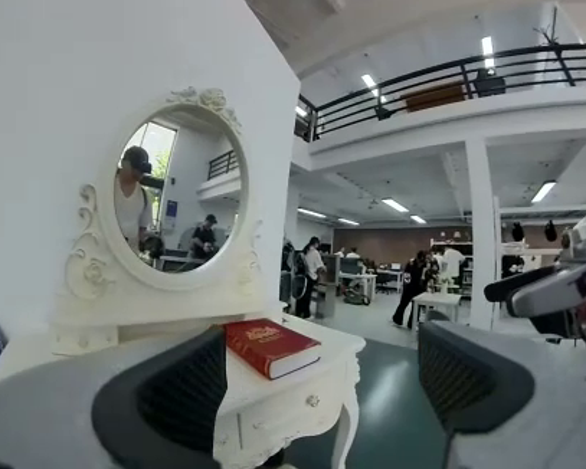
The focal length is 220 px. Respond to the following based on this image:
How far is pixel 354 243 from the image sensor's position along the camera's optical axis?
6440 millimetres

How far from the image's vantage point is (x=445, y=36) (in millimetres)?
2796

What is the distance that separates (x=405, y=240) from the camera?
605.7 cm

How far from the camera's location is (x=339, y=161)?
125.45 inches

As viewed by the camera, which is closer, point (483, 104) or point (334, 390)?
point (334, 390)

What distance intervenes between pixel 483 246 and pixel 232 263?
2.293 meters

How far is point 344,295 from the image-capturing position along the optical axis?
589.7 cm

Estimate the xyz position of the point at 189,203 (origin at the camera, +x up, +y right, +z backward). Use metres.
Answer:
(0.103, -0.359, -0.724)

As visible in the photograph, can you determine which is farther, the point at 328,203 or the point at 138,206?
the point at 328,203

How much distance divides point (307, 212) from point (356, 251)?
6.555 feet

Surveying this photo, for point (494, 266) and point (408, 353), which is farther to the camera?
point (408, 353)

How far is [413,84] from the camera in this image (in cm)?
262.1

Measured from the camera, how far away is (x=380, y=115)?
2910 millimetres

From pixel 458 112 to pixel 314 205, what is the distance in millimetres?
4333

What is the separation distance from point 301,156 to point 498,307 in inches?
132.01

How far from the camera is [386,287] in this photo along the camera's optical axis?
6050 mm

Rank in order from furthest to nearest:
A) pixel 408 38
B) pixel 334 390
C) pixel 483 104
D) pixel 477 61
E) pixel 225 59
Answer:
1. pixel 408 38
2. pixel 477 61
3. pixel 483 104
4. pixel 225 59
5. pixel 334 390

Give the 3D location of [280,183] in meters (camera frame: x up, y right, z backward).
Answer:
(0.242, -0.064, -1.015)

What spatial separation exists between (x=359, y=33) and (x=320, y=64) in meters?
1.057

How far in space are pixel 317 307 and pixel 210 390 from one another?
4.715 metres

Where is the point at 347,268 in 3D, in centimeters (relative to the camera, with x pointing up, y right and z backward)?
(-96.6, 152.0, -591.9)

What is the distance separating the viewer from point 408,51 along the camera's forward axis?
3461 millimetres

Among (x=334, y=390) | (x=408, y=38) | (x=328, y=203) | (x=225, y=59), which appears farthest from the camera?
(x=328, y=203)
